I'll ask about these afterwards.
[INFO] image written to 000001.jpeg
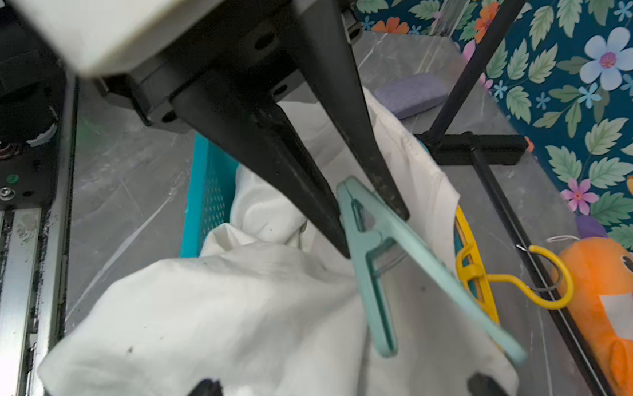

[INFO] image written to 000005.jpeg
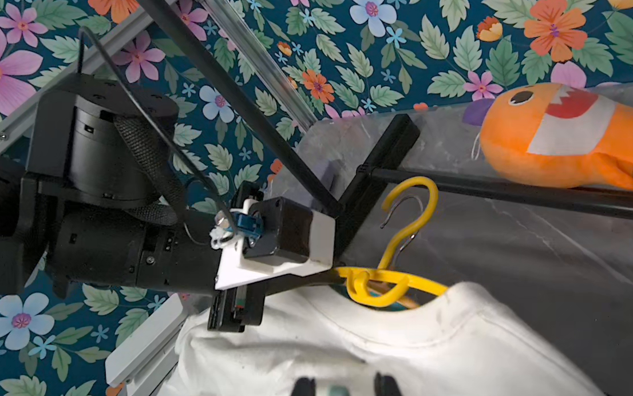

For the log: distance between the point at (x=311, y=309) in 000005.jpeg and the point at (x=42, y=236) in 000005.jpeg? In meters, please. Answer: 0.180 metres
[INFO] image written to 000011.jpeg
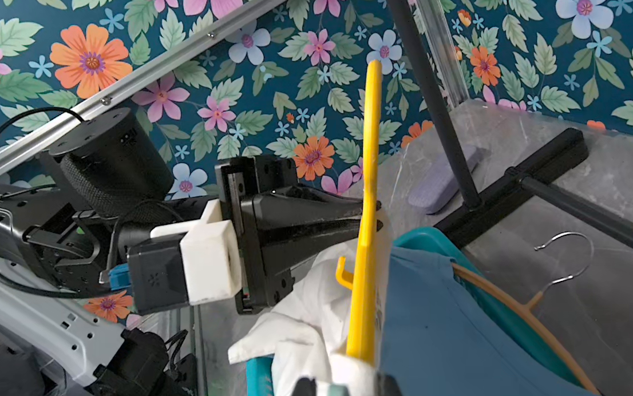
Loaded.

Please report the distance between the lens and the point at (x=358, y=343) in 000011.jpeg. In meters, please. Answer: 0.092 metres
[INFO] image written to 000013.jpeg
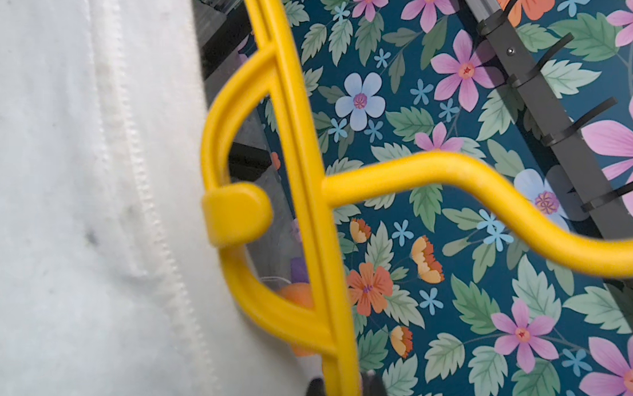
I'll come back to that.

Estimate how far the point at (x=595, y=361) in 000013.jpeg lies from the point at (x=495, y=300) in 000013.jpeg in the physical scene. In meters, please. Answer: 0.108 metres
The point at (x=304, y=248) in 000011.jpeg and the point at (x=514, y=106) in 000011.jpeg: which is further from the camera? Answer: the point at (x=514, y=106) in 000011.jpeg
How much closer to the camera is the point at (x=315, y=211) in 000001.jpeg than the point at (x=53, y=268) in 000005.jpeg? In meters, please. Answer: 0.114 metres
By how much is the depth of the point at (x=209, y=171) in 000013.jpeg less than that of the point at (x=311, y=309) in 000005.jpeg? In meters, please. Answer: 0.221 metres
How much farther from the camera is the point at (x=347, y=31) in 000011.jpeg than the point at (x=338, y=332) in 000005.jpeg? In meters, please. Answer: 0.533 metres
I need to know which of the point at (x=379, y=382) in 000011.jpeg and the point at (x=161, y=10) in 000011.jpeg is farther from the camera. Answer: the point at (x=161, y=10) in 000011.jpeg
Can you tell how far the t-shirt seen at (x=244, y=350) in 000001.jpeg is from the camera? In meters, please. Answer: 0.225 metres
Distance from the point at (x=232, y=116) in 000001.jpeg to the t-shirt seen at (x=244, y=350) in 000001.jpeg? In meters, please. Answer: 0.145 metres
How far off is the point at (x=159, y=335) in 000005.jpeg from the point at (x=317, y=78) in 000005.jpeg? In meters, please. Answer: 0.546 metres
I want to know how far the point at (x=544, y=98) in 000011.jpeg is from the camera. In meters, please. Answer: 0.697 metres
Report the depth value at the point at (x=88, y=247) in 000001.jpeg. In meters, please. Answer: 0.412 metres
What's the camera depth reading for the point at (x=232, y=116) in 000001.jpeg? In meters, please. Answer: 0.126 metres
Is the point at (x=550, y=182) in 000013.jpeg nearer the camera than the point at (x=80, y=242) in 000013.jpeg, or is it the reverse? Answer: the point at (x=80, y=242) in 000013.jpeg
